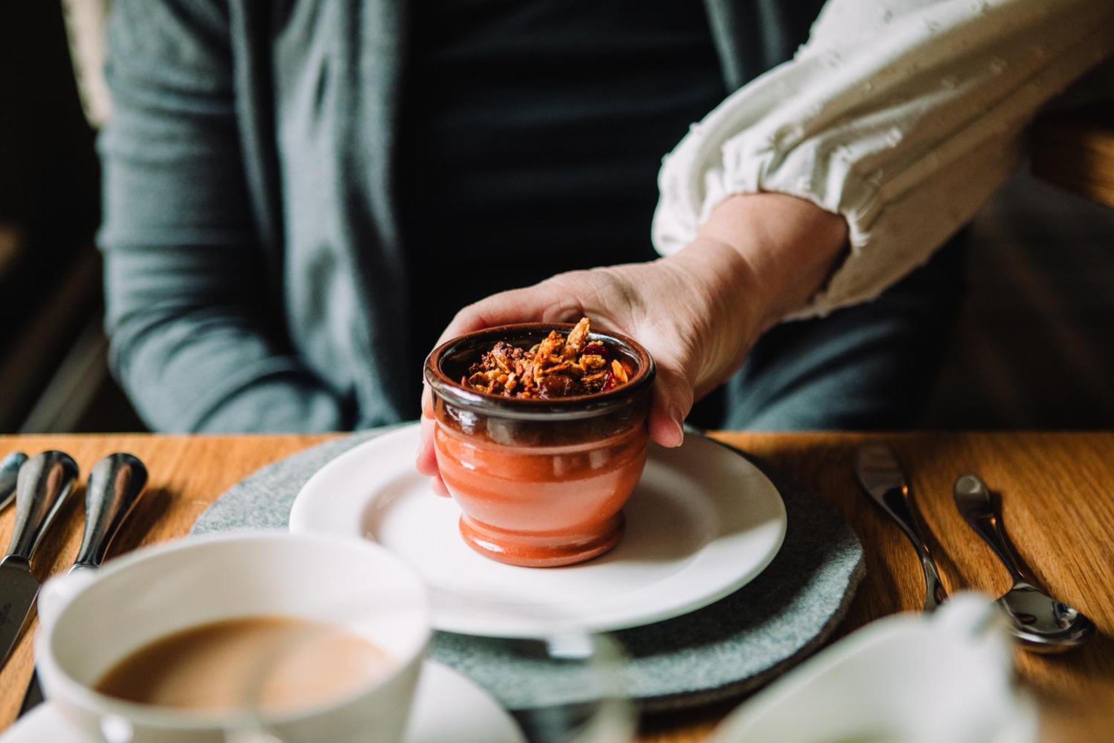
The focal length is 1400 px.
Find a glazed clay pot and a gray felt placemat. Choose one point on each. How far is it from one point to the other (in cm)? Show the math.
Glazed clay pot: at (539, 453), depth: about 54.5 cm
Gray felt placemat: at (659, 647), depth: about 52.5 cm
Gap across the image: about 8.5 cm
Depth gap = 54.5 - 52.5 = 2.0 cm
Total distance = sqrt(gap across the image^2 + depth gap^2) = sqrt(8.5^2 + 2.0^2) = 8.7 cm
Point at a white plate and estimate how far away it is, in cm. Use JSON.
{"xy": [604, 592], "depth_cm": 55.4}
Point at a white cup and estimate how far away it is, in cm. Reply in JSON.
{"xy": [218, 595], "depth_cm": 45.6}
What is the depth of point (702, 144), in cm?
74.8
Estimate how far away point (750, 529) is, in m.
0.580
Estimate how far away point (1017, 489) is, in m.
0.667
